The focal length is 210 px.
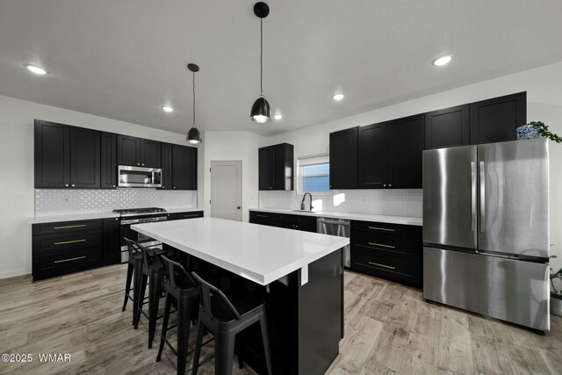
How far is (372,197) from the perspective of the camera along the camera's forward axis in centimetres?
380

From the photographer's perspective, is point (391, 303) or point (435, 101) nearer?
point (391, 303)

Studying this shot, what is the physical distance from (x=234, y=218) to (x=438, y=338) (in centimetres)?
413

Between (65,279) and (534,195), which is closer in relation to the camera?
(534,195)

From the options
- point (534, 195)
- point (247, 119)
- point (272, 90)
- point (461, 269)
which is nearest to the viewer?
point (534, 195)

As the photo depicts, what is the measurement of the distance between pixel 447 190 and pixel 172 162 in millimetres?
5190

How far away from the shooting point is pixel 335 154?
4.00 m

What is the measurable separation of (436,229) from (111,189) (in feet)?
18.1

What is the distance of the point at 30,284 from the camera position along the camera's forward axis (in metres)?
3.04

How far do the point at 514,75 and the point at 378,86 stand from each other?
5.23ft

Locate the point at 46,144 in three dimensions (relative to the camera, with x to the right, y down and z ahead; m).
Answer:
(-3.81, -0.70, 3.42)

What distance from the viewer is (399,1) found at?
1627 millimetres

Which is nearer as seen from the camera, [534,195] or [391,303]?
[534,195]

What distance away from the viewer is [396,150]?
3.26m

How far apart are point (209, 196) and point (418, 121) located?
4.39m

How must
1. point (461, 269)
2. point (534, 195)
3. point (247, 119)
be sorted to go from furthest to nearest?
point (247, 119) > point (461, 269) > point (534, 195)

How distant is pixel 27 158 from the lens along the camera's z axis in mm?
3467

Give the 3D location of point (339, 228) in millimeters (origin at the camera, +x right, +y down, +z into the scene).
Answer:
(993, 702, 3574)

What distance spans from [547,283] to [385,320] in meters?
1.50

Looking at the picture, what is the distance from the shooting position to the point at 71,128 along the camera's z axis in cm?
363

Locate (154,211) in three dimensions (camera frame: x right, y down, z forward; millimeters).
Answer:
(-2718, 508, 4500)

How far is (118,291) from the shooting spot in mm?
2854

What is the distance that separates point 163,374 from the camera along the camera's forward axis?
1559 millimetres
